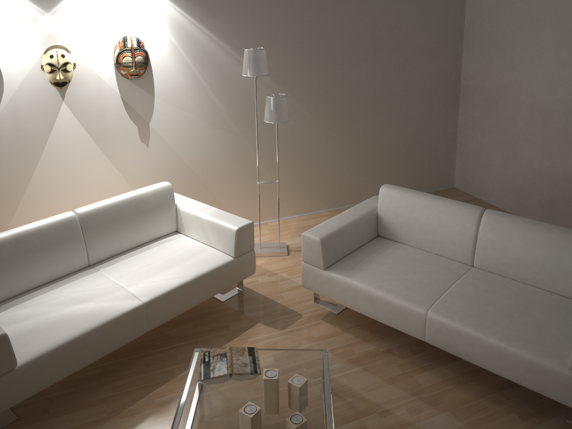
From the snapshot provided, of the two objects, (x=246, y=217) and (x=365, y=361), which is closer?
(x=365, y=361)

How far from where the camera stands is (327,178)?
514 cm

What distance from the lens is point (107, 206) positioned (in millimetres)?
3545

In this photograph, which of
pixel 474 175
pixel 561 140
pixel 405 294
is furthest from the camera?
pixel 474 175

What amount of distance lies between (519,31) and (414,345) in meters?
2.96

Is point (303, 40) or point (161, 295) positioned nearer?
point (161, 295)

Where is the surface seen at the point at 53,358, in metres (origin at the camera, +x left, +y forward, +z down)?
(1.14, 2.77, 0.69)

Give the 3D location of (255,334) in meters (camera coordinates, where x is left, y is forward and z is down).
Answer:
(0.19, 3.49, 0.73)

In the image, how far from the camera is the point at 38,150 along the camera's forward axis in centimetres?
401

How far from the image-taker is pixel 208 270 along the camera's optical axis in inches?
136

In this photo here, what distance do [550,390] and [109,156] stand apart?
3.32m

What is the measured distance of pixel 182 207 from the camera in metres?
3.89

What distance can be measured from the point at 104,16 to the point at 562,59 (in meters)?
3.67

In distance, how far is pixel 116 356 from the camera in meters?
3.32

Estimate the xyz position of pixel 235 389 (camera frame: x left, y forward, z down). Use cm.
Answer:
(24, 269, 81)

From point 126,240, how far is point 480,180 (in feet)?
11.7

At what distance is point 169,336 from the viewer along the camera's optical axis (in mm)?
3484

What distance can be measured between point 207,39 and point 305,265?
2009 millimetres

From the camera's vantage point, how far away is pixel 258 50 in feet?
12.4

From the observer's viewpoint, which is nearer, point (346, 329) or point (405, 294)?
point (405, 294)

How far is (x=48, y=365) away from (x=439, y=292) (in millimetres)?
2088

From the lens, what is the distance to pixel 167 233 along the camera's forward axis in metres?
3.89

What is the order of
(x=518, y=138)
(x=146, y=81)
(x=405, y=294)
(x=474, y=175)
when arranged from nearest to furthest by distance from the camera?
(x=405, y=294), (x=146, y=81), (x=518, y=138), (x=474, y=175)
